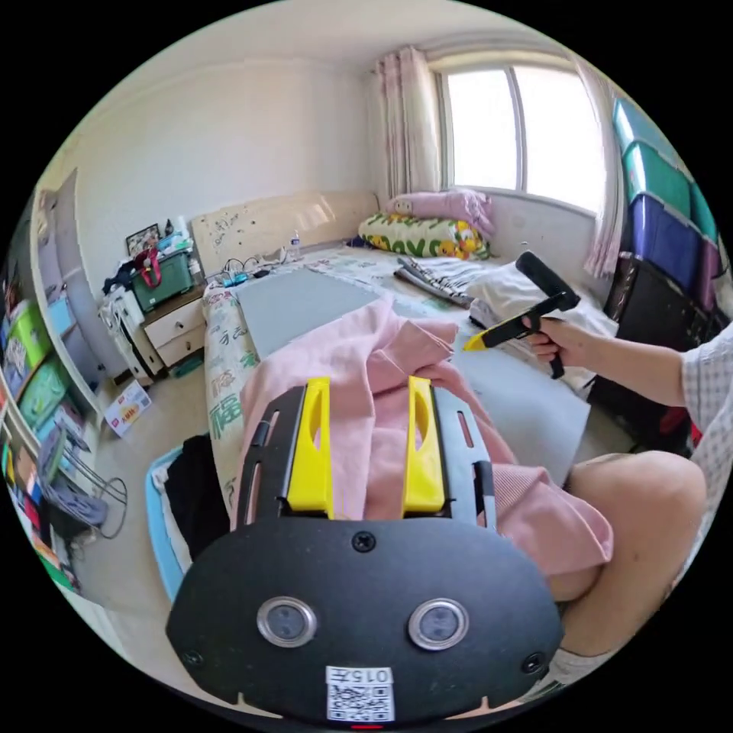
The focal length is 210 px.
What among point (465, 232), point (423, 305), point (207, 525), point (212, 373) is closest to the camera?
point (207, 525)

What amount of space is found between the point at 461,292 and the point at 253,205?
208.4 cm

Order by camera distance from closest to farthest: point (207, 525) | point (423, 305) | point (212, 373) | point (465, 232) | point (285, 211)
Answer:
point (207, 525) < point (212, 373) < point (423, 305) < point (465, 232) < point (285, 211)

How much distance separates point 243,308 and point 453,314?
0.872 meters

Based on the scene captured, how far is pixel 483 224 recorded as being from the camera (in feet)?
4.334

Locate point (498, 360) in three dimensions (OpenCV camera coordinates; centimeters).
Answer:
(28.2, -2.9, 42.5)

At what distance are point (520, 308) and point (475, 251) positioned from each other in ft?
4.165

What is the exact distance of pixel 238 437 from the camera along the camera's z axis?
13.16 inches

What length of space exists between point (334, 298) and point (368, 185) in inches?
91.85

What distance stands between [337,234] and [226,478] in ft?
8.306

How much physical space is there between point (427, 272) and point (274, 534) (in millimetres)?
954

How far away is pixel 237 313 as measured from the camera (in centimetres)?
83.7

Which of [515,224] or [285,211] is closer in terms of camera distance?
[515,224]

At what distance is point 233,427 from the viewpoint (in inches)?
13.97

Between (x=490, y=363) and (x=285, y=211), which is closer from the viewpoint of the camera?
(x=490, y=363)

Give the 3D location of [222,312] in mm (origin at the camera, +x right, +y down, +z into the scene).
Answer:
(-728, -296, 876)

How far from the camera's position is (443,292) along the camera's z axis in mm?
727

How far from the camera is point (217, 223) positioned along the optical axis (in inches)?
52.88

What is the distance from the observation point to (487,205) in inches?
49.89

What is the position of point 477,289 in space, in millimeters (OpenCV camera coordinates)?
(282, -223, 501)

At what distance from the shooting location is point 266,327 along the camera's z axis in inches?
25.68

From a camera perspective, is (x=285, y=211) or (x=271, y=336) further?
(x=285, y=211)

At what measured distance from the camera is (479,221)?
1289mm
